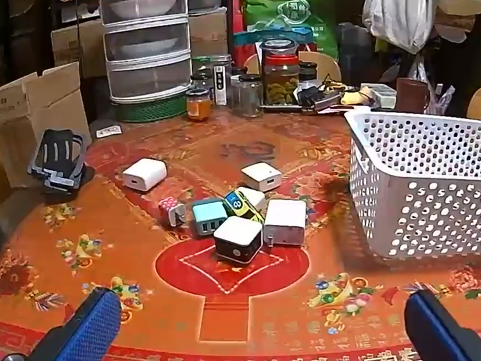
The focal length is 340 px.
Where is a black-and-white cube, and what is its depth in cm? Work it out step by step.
Location: (237, 239)
Endpoints: (230, 261), (244, 218)
Apparent size = √((244 − 230)² + (261 − 218)²) = 45 px
Real size ≈ 5.4 cm
Distance from the camera = focal length × real size ÷ apparent size = 340 × 5.4 ÷ 45 = 40.8 cm
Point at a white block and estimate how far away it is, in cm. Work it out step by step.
Location: (285, 222)
Endpoints: (265, 222), (306, 223)
Apparent size = √((306 − 265)² + (223 − 222)²) = 41 px
Real size ≈ 5.0 cm
Distance from the camera = focal length × real size ÷ apparent size = 340 × 5.0 ÷ 41 = 41.5 cm
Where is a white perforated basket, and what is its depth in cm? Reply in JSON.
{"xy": [453, 187], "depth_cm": 31.2}
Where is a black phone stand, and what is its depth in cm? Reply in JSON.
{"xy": [60, 165], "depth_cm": 52.2}
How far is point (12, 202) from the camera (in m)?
0.507
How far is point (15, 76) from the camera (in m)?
0.929
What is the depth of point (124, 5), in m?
0.712
